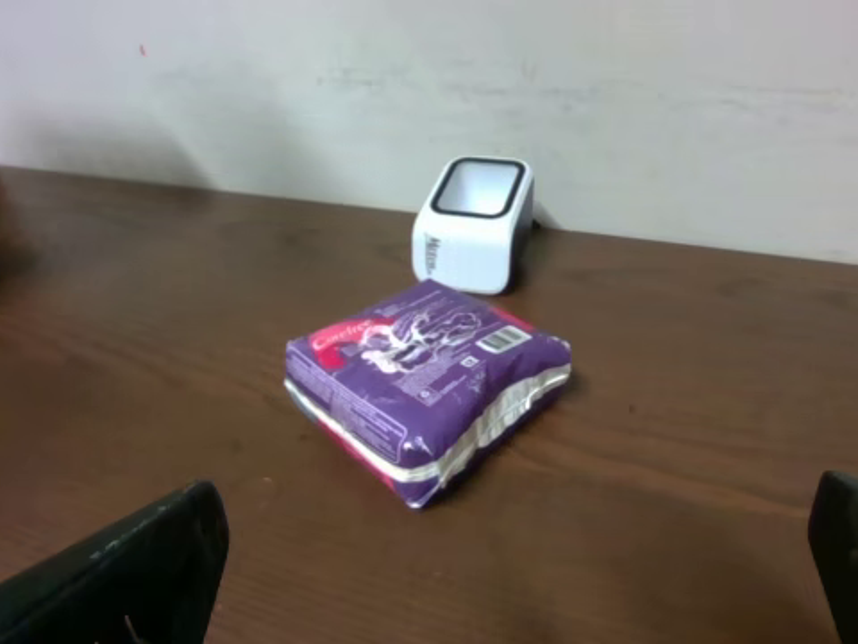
<question>Once the picture is rotated 180 degrees, which would have the smaller top-origin y pixel value, the white scanner located at (472, 222) or the purple package located at (417, 378)?</question>
<answer>the purple package</answer>
<question>If the camera fired its flash, would the purple package located at (417, 378) catch more of that light than the white scanner located at (472, 222)?</question>
<answer>yes</answer>
<question>Which direction should the white scanner located at (472, 222) be pushed, toward the camera or away from the camera, so it ends up the same distance from the lens as the purple package located at (417, 378)?</question>
<answer>toward the camera</answer>
